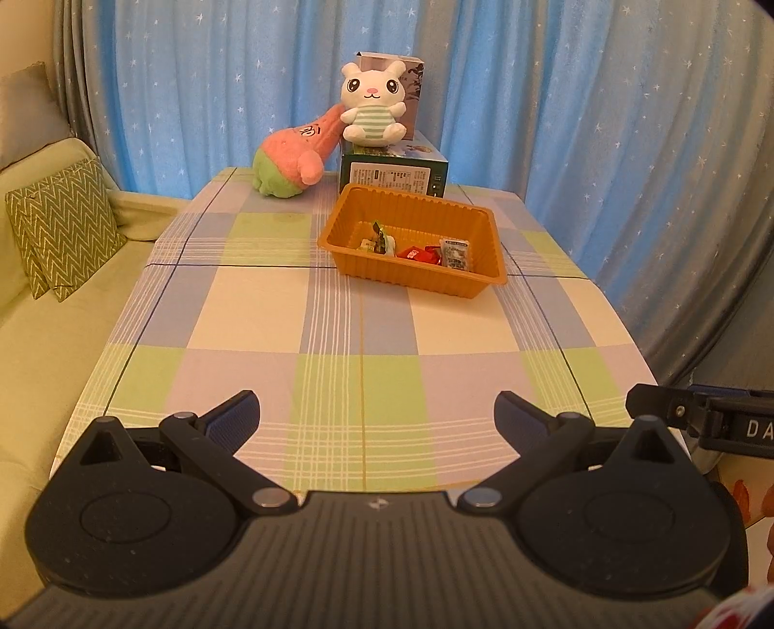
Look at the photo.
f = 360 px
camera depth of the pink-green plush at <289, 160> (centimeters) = 66.5
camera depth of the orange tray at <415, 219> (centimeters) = 64.9
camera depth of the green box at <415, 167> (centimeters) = 64.6
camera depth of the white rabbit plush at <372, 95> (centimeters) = 59.0
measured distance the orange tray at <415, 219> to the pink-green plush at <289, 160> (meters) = 0.279
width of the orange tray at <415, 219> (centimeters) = 27.2
